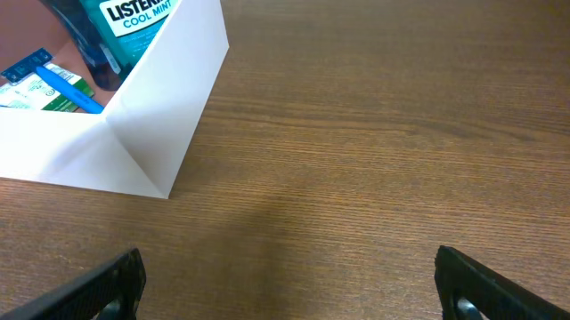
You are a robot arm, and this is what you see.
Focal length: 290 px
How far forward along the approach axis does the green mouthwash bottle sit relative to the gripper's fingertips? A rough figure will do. 6 inches
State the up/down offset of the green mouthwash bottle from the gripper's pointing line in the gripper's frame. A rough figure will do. up by 3 inches
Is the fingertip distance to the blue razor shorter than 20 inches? yes
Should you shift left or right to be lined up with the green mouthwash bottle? left
